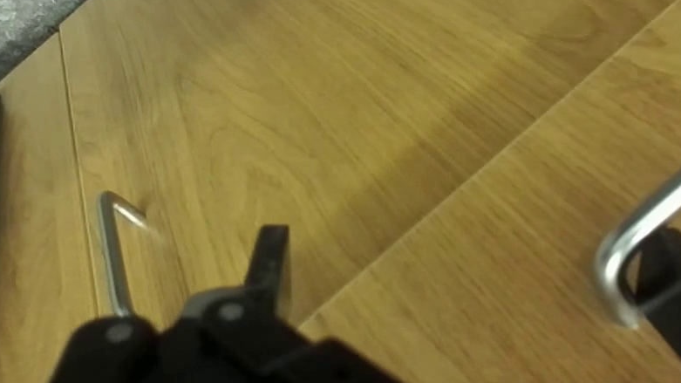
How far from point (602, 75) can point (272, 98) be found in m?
0.18

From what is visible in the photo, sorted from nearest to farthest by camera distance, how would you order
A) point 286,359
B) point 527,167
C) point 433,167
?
point 286,359 → point 527,167 → point 433,167

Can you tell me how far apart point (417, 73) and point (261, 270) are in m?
0.19

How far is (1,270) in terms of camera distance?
0.42 metres

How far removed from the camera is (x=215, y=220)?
31.9 centimetres

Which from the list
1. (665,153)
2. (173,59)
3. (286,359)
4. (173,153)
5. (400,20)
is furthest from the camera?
(173,59)

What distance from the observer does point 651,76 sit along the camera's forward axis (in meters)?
0.22

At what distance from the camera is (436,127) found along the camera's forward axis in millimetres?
274

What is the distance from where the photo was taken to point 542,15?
27.9 cm

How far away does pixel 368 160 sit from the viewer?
285mm

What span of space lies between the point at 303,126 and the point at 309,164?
3.1 centimetres

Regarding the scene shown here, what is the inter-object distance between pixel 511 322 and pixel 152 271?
0.627 ft

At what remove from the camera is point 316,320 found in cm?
24.3

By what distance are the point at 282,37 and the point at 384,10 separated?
7.7 centimetres

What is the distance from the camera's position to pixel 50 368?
12.53 inches

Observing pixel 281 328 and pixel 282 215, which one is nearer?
pixel 281 328

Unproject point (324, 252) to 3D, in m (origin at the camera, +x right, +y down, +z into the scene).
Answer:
(-0.007, 0.025, 0.266)

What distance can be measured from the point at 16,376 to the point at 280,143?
0.18 meters

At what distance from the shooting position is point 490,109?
0.864 feet

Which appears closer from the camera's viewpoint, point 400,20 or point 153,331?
point 153,331

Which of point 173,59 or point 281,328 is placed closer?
point 281,328

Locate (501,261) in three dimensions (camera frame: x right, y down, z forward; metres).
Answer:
(0.054, 0.023, 0.214)

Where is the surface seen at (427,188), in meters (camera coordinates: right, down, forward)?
(0.035, -0.001, 0.256)
